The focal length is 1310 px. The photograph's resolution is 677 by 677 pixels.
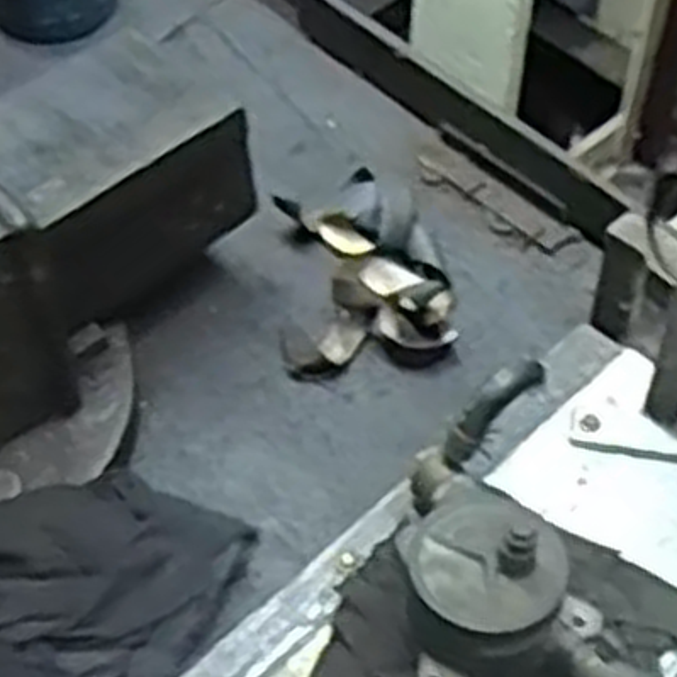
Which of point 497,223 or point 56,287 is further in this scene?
point 497,223

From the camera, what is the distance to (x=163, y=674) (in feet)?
2.232

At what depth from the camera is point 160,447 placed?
78.8 centimetres

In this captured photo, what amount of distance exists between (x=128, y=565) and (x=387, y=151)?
43.6 cm

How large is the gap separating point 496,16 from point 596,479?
444 mm

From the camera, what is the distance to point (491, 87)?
1089 millimetres

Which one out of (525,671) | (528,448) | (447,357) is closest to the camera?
(525,671)

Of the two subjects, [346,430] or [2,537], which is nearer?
[2,537]

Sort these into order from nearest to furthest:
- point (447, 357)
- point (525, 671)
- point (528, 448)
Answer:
point (525, 671), point (528, 448), point (447, 357)

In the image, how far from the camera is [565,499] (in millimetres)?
731

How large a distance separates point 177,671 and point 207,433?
0.164 meters

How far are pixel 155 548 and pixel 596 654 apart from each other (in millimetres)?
241

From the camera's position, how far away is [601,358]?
2.603 feet

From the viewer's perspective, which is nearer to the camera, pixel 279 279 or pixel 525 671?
pixel 525 671

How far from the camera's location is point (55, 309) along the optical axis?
700 millimetres

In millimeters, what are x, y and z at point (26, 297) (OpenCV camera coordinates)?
(-158, -21, 674)

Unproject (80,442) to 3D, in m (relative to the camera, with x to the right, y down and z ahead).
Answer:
(-0.144, 0.058, 0.745)

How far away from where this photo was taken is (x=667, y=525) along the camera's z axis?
28.34 inches

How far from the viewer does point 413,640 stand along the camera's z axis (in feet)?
2.190

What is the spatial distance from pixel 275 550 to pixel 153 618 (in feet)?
0.276

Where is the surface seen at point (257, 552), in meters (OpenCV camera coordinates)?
(-0.045, 0.119, 0.740)

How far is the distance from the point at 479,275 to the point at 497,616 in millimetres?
316

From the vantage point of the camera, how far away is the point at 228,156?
77.4 cm
